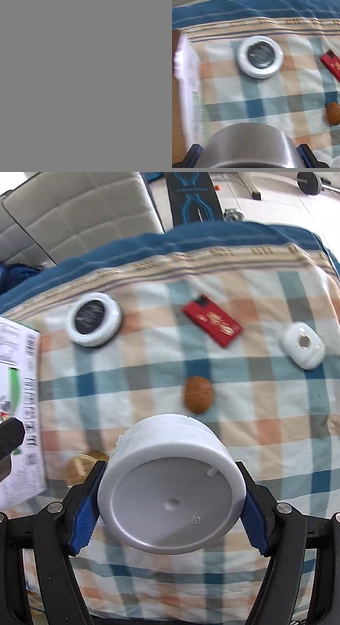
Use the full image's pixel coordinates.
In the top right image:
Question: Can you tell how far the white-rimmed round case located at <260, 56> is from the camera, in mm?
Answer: 275 millimeters.

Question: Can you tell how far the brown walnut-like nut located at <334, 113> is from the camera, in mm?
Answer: 266 millimeters.

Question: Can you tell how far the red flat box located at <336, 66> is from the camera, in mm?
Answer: 279 millimeters.

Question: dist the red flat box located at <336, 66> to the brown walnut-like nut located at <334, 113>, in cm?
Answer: 9.1 centimeters.

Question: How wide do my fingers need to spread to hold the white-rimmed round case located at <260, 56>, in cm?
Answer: 8.0 centimeters.

